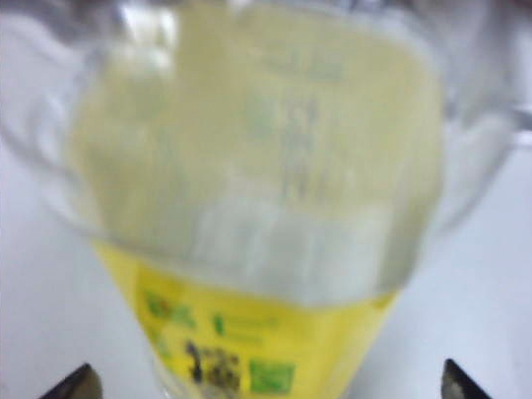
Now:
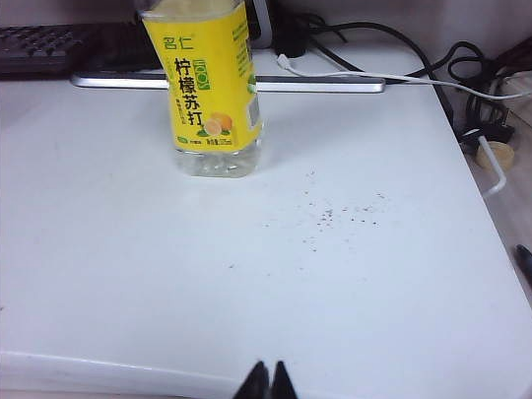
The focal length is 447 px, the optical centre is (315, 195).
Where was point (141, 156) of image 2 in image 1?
[73, 304]
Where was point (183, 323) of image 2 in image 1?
out of view
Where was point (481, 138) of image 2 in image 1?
out of view
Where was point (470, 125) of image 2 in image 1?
out of view
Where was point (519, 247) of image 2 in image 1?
out of view
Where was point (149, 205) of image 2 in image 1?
out of view
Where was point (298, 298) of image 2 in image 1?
out of view
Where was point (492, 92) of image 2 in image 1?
out of view
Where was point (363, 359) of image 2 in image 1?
out of view
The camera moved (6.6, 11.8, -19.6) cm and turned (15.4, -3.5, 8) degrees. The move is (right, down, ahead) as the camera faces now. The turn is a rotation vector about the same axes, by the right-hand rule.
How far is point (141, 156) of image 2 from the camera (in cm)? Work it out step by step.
Same point in image 1: (73, 304)
Lens distortion: small
Corrected for the turn = (73, 304) rotated by (-15.4, 3.5, -8) degrees = (108, 473)
Disparity in y = 473 - 156 = 317 px
Pixels from centre = 473 - 195 = 278 px
Depth = (focal length × move down - pixels from centre × move ahead) / disparity = (447 × 11.8 - 278 × (-19.6)) / 317 = (5274.6 - (-5448.8)) / 317 = 10723.4 / 317 = 33.8 cm
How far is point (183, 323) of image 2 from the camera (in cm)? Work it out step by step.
Same point in image 1: out of view, so can't triangulate
Depth by eye ≈ 21.2 cm
